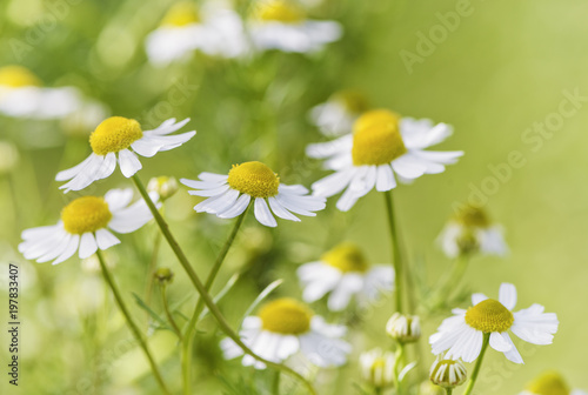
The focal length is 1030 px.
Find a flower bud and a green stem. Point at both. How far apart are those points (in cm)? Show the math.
Flower bud: at (378, 367), depth: about 15.2 cm
Green stem: at (395, 250), depth: about 14.5 cm
Offset in the image plane: about 1.8 cm
Depth offset = 15.2 - 14.5 = 0.7 cm
Distance = sqrt(offset in the image plane^2 + depth offset^2) = sqrt(1.8^2 + 0.7^2) = 1.9 cm
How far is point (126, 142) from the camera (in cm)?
14.0
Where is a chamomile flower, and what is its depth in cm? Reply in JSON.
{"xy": [380, 155], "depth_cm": 15.8}
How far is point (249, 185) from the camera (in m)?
0.14
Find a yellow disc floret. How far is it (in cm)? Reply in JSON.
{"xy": [376, 138], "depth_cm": 16.0}
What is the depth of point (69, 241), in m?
0.14
